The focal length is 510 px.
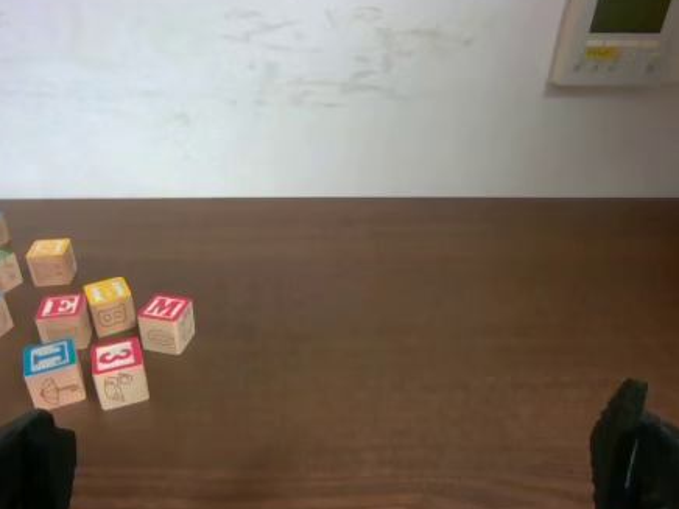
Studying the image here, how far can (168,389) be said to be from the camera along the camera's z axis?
1.093ft

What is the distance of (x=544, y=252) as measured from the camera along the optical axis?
540mm

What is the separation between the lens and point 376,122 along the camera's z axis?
1.977 feet

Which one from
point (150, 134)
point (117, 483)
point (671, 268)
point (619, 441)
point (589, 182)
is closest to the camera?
point (619, 441)

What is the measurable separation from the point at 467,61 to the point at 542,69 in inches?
3.59

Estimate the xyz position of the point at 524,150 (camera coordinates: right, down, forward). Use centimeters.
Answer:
(22.9, -13.0, 64.6)

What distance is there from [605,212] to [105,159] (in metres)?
0.614

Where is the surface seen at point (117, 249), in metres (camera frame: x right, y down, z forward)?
(-0.223, -0.005, 0.494)

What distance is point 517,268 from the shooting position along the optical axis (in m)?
0.509

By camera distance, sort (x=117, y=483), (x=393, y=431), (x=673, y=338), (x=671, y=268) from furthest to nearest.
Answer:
(x=671, y=268) > (x=673, y=338) > (x=393, y=431) > (x=117, y=483)

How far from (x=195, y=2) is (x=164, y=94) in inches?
4.03

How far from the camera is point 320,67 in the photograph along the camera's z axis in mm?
563

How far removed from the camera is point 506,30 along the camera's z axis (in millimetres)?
572

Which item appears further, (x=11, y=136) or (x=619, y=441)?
(x=11, y=136)

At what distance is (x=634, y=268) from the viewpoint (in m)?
0.524

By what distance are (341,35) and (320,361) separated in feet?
1.201

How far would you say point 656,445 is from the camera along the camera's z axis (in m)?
0.080

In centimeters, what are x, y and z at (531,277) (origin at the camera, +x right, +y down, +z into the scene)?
(18.3, 2.2, 49.5)

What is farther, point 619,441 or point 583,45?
point 583,45

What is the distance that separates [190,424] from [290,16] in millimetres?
425

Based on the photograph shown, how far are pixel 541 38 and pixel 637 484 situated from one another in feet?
1.966

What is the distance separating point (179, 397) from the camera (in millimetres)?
327

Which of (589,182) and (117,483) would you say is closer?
(117,483)
